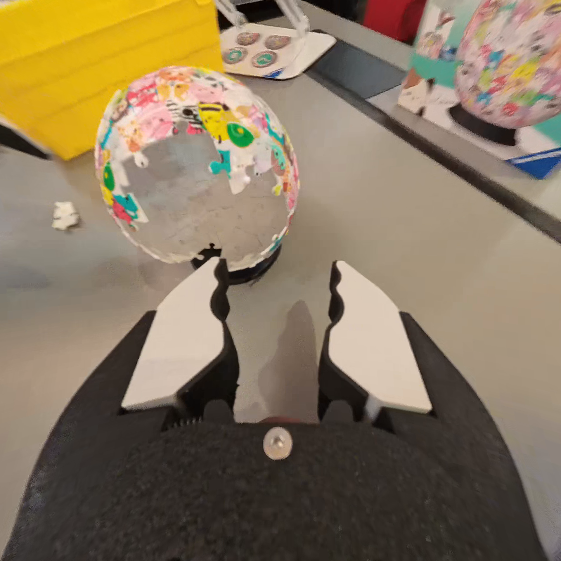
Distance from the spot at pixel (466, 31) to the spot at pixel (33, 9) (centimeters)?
55.3 centimetres
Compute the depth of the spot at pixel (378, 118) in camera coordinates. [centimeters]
30.8 centimetres
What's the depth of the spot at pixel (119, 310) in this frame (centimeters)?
20.8 centimetres
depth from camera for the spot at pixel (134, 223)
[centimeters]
12.9 centimetres
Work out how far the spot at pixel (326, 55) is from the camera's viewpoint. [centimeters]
40.0 centimetres
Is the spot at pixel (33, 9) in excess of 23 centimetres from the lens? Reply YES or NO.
YES
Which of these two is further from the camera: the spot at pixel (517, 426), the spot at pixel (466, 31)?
the spot at pixel (466, 31)
